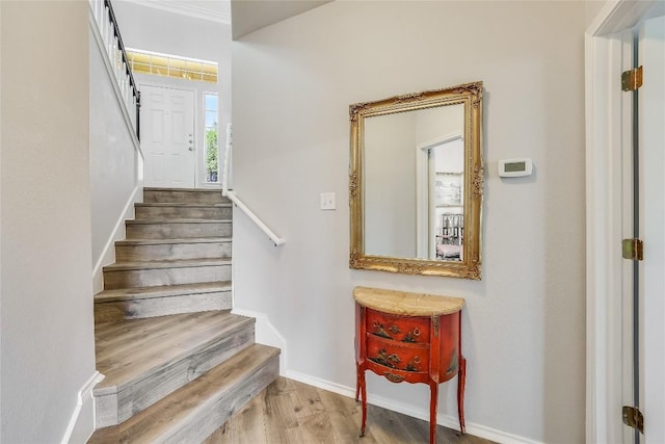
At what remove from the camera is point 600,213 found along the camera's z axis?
1.38m

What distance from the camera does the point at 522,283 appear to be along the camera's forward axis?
5.24ft

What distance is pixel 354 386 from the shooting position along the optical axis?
204 cm

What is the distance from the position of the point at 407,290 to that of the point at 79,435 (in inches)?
63.1

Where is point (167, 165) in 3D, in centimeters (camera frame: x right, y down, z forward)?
(-243, -83, 480)

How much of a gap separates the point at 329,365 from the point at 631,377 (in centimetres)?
150

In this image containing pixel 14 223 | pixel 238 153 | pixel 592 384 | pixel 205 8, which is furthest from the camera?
pixel 205 8

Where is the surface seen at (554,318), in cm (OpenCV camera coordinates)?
(105, 46, 154)

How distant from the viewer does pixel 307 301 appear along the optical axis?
2195 mm

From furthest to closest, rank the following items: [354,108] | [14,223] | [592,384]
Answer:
[354,108], [592,384], [14,223]

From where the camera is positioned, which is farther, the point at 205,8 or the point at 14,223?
the point at 205,8

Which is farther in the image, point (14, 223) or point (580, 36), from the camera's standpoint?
point (580, 36)

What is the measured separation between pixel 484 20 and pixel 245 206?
1.83 m

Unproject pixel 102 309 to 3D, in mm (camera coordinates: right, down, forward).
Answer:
(-1537, 583, 2176)

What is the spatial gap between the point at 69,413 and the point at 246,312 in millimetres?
1239

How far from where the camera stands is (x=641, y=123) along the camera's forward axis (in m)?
1.30

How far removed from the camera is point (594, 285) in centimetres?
139

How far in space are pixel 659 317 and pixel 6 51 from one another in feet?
7.84

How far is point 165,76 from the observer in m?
4.75

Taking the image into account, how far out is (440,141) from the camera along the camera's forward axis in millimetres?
1752

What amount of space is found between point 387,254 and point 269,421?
1127 mm

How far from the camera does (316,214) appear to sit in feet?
7.02

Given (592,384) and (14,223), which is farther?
(592,384)
